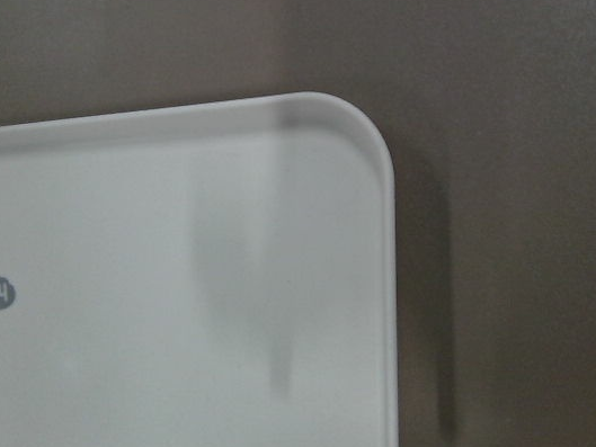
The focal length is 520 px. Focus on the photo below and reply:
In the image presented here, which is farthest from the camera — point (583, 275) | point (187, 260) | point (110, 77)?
point (110, 77)

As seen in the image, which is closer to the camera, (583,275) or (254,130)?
(583,275)

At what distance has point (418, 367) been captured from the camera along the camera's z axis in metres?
0.185

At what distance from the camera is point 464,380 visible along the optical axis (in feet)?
0.588

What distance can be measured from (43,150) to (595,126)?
238 millimetres

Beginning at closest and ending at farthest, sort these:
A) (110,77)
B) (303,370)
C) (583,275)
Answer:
(583,275) → (303,370) → (110,77)

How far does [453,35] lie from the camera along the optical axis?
184 mm

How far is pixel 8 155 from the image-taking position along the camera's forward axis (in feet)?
0.868

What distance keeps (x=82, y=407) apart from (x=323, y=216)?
0.145 m

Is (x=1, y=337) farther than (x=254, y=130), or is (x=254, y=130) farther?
(x=1, y=337)

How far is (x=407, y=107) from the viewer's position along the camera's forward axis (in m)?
0.189

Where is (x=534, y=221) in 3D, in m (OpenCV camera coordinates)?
(0.079, -0.001, 0.172)

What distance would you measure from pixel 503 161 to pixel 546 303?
1.95 inches

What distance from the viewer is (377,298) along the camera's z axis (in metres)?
0.190

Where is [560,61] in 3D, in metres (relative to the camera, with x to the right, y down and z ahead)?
(0.088, -0.054, 0.170)

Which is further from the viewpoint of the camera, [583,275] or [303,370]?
[303,370]

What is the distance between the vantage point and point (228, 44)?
22.1cm

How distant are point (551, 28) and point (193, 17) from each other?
0.479 feet

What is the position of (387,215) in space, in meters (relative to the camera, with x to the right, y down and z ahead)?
(0.031, -0.003, 0.179)

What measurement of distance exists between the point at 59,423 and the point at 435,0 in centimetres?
24.5

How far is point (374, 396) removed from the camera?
0.190 m

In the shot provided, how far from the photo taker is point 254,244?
0.212m

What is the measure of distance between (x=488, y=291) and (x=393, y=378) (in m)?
0.045
